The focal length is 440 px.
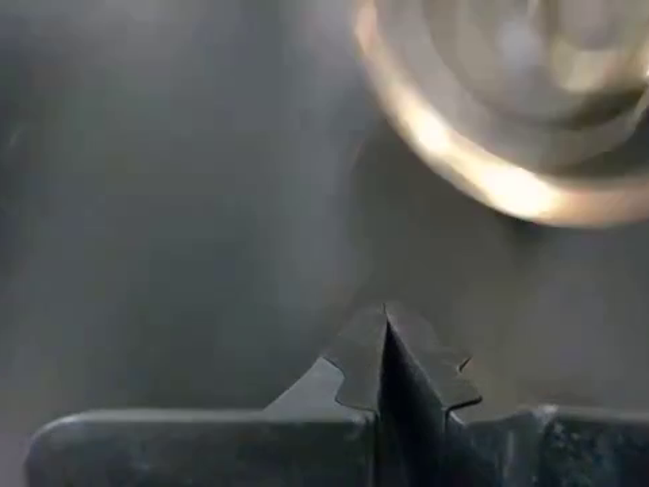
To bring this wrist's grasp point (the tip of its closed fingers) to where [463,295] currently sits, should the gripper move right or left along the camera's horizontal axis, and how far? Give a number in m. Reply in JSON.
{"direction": "right", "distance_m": 0.021}

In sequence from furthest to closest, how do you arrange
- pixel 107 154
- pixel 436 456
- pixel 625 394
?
1. pixel 107 154
2. pixel 625 394
3. pixel 436 456

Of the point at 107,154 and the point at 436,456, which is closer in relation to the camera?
the point at 436,456

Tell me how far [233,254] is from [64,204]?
50 millimetres

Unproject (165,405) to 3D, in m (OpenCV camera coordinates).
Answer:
(-0.039, 0.040, 0.110)

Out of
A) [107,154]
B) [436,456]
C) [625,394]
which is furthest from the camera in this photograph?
[107,154]

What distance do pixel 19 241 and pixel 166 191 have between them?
4.1 centimetres

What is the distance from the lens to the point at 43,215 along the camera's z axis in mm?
123

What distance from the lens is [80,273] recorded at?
4.64 inches

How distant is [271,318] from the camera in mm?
114

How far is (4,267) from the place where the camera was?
4.71 inches

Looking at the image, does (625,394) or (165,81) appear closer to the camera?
(625,394)

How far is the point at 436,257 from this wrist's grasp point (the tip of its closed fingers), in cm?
2.4

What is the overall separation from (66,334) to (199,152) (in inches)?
2.33

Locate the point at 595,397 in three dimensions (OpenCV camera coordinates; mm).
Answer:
(69, 39, 107)

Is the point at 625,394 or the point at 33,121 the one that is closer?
the point at 625,394

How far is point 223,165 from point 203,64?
34 mm

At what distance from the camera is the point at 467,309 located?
11.4 centimetres

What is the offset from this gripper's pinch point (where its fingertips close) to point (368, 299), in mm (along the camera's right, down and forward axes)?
(-4, -5, 6)

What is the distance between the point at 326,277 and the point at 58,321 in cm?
7.0

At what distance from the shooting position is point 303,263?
117 millimetres

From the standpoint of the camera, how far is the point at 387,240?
11.9cm

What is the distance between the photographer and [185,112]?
0.130 meters

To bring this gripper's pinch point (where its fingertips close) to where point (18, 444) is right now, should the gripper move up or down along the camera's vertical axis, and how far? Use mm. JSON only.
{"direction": "down", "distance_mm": 29}

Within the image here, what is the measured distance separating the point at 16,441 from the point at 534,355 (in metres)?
0.131

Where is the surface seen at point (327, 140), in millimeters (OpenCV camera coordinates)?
(1, -30, 127)

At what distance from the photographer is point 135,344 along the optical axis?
11.2 centimetres
